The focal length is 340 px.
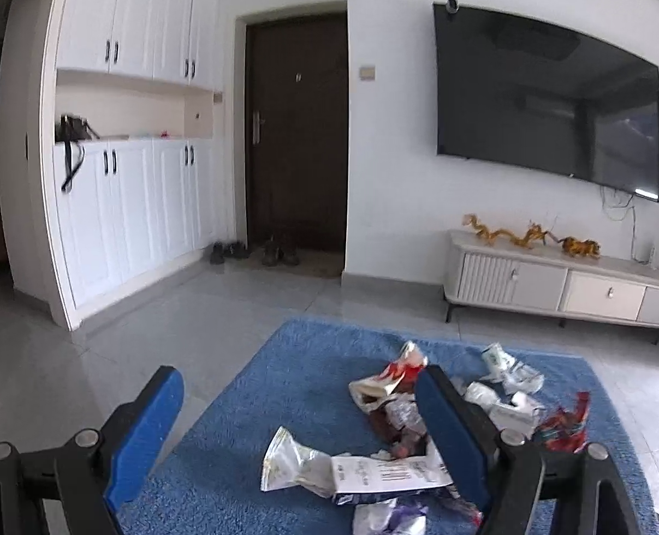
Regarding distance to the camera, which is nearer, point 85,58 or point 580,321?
point 85,58

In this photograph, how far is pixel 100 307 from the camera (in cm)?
150.8

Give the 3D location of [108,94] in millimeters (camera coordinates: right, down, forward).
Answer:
(-1323, -1089, 1525)

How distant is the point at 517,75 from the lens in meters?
1.344

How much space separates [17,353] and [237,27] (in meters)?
2.701

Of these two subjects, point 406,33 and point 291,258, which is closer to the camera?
point 406,33

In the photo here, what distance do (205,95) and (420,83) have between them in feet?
5.422

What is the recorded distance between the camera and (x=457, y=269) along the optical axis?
5.036ft

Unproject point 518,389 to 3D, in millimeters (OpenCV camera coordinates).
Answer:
(275, 170, 402)

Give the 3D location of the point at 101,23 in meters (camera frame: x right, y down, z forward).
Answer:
(-1.158, -1.325, 1.102)

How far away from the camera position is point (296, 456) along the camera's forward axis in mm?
276

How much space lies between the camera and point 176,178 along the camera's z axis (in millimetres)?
2013

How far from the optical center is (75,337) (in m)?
1.263

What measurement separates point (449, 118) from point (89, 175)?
184.9cm

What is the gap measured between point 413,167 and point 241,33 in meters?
1.842

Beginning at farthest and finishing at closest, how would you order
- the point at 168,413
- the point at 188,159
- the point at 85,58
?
1. the point at 188,159
2. the point at 85,58
3. the point at 168,413

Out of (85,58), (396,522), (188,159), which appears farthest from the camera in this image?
(188,159)

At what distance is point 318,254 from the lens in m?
2.515

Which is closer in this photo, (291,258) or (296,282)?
(296,282)

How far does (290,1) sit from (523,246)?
228.3 cm

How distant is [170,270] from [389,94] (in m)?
1.760

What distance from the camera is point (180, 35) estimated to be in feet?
5.641

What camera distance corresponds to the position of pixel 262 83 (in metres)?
2.387
